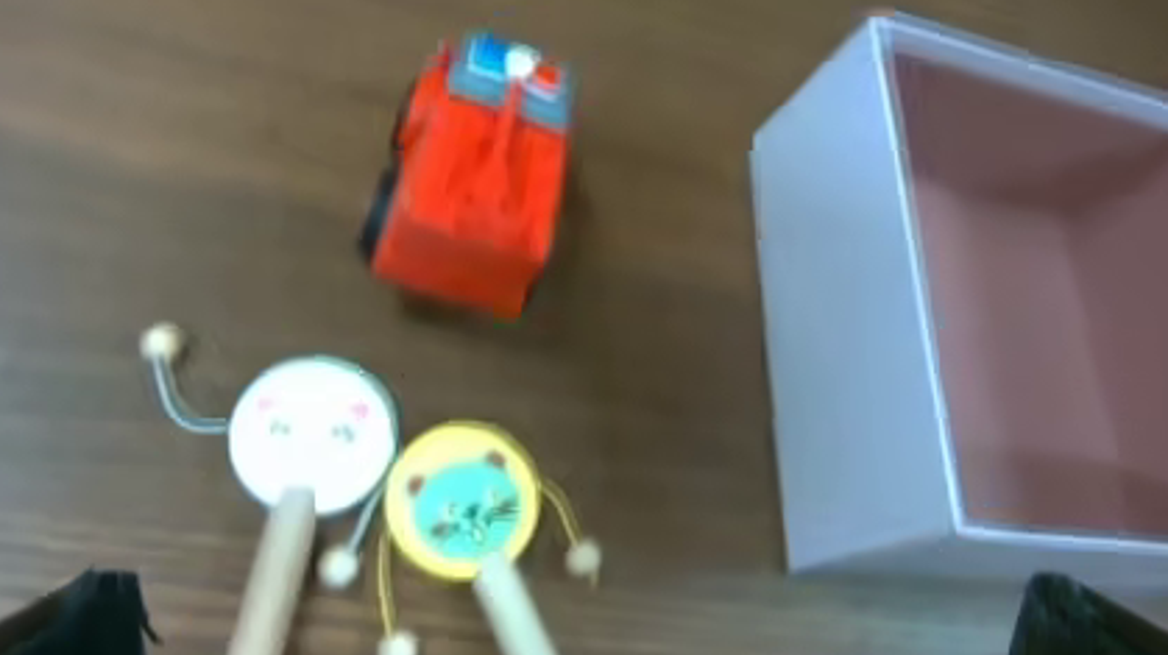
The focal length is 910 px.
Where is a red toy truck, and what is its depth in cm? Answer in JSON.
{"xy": [461, 224], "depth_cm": 26.8}
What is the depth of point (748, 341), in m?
0.367
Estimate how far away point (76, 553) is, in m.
0.257
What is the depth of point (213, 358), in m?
0.291
